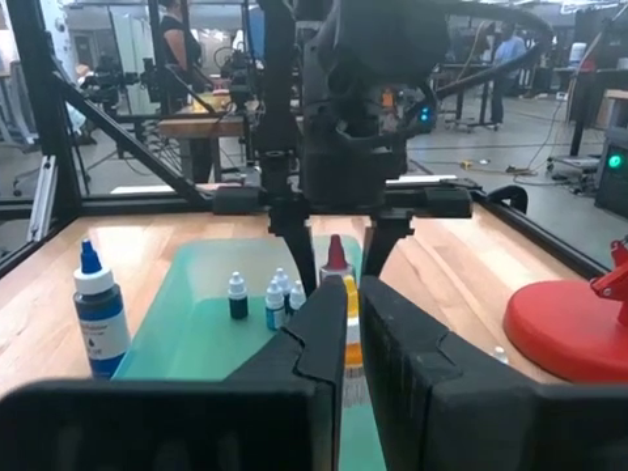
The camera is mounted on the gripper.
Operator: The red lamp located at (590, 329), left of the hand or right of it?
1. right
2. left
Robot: 1
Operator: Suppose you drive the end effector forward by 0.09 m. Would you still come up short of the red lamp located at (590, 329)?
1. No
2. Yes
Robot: 2
